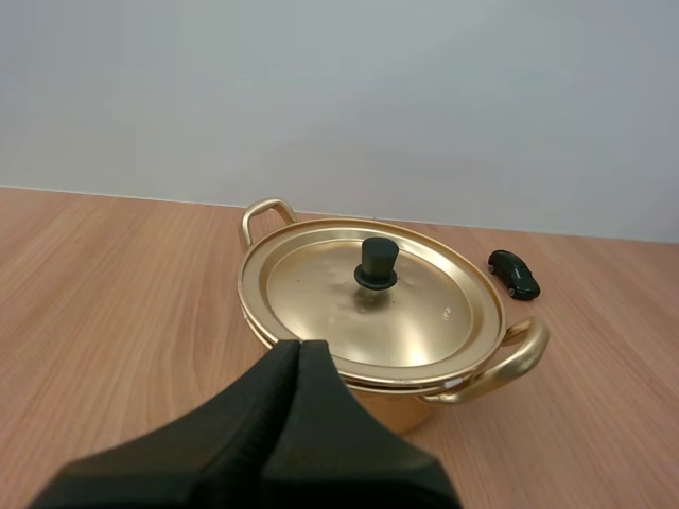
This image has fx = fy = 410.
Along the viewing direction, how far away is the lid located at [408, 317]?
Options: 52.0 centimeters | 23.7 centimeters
23.7 centimeters
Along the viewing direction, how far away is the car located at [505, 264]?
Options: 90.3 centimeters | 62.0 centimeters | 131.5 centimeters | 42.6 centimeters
42.6 centimeters
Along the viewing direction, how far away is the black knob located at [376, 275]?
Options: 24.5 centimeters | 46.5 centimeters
24.5 centimeters
